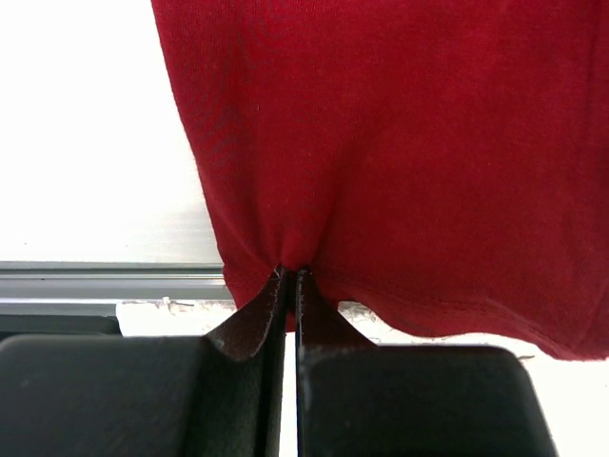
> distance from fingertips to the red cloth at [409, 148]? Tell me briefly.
Close to 71 millimeters.
